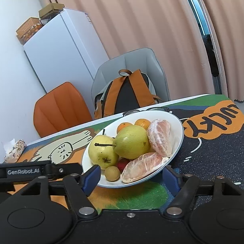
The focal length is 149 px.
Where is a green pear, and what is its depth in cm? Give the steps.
Location: (132, 142)
Endpoints: (114, 150), (147, 134)
Size in pixels = sqrt((147 - 114)^2 + (150 - 134)^2) = 37 px
True size: about 6.0 cm
Distance = focal length * true size / size in pixels = 149 * 6.0 / 37 = 24.2 cm
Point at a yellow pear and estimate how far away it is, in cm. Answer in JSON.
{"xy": [103, 152], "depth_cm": 25.2}
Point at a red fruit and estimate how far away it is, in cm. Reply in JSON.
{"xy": [122, 164], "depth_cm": 25.6}
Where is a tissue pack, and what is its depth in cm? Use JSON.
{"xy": [15, 150], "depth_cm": 57.8}
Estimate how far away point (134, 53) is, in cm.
75.1
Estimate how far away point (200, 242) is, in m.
0.037
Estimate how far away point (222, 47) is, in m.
1.067
